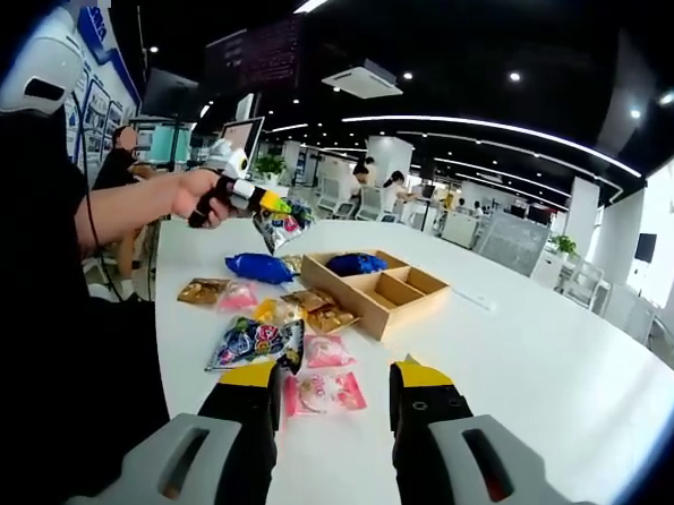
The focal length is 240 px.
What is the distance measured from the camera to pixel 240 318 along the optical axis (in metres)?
0.258

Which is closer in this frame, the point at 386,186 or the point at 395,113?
the point at 386,186

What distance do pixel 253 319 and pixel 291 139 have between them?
6034 millimetres

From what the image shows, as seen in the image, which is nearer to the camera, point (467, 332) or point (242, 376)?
point (242, 376)

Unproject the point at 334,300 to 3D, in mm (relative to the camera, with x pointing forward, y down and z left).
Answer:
(357, 73, 3)

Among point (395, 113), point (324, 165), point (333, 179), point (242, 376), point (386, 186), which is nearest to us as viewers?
point (242, 376)

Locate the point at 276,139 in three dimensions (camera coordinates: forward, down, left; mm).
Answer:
(5404, -2841, 1503)

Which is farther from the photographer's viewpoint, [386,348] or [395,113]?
[395,113]

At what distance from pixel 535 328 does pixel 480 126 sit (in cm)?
484.4

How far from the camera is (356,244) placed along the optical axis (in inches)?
28.81

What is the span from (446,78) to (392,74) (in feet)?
2.586

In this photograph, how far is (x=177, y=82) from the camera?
1.059 metres

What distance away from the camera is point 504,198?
4765 mm

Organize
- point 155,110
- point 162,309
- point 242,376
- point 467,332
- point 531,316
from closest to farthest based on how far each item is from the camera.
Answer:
1. point 242,376
2. point 162,309
3. point 467,332
4. point 531,316
5. point 155,110

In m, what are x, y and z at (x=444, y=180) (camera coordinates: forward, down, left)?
(5.393, -1.818, -2.707)

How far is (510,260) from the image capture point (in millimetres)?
1057

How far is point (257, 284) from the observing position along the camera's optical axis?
0.378 meters

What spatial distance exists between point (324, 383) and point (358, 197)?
3.564 metres

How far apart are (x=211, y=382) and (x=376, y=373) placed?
174mm

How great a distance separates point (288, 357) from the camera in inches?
7.80

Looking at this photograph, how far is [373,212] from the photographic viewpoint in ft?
10.860

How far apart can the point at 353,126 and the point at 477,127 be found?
283.7cm

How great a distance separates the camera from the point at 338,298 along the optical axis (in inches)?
13.88
